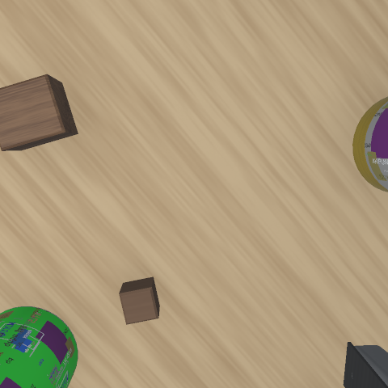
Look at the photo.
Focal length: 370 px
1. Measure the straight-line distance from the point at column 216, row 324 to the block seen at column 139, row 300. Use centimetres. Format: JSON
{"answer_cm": 5.9}
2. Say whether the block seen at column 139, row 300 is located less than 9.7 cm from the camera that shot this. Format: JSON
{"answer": false}
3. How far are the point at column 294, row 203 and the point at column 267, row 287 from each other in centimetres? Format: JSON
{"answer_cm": 5.8}
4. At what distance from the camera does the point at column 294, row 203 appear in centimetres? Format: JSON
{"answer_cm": 24.1}
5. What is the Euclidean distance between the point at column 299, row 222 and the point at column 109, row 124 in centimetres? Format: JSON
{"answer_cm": 13.7}
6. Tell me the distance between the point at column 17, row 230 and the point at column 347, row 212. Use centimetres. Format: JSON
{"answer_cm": 21.4}
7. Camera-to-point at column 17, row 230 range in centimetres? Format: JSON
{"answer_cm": 23.3}
